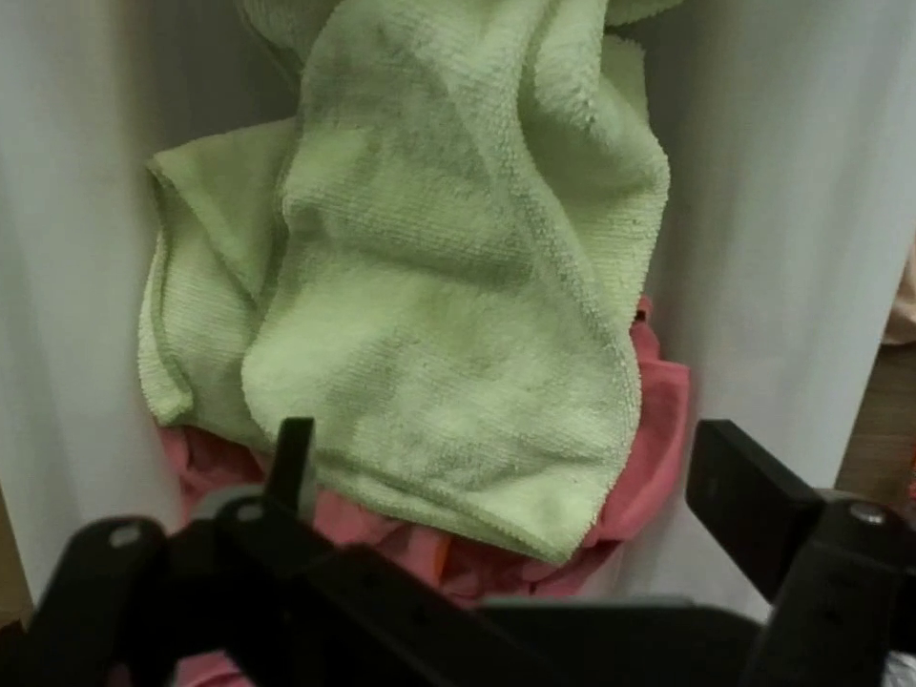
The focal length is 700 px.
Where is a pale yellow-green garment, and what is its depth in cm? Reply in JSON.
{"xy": [447, 239], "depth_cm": 24.4}
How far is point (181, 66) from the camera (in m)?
0.275
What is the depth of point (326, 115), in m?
0.246
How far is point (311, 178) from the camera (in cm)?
24.6
